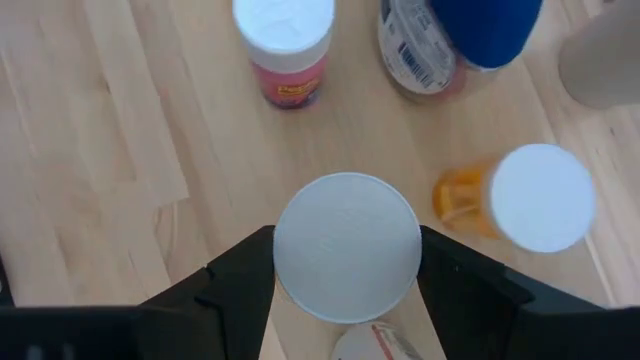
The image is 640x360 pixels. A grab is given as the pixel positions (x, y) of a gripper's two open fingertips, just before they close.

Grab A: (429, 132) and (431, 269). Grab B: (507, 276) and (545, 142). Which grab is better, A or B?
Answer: B

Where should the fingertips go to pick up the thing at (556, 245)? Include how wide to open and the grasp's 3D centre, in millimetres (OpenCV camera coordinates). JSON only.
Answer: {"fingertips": [[497, 131], [504, 266]], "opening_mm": 68, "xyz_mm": [93, 8, 162]}

